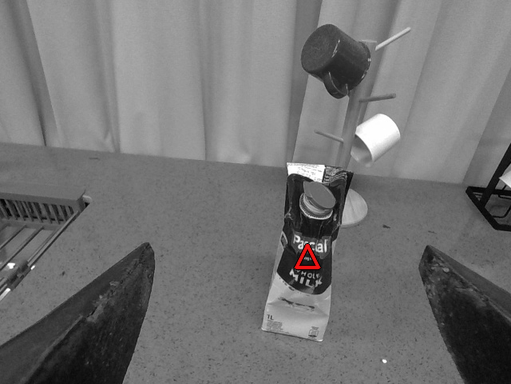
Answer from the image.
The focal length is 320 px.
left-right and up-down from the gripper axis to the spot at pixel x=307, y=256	right by 0.04 meters, then down by 0.12 meters
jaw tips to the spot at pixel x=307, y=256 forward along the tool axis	0.14 meters
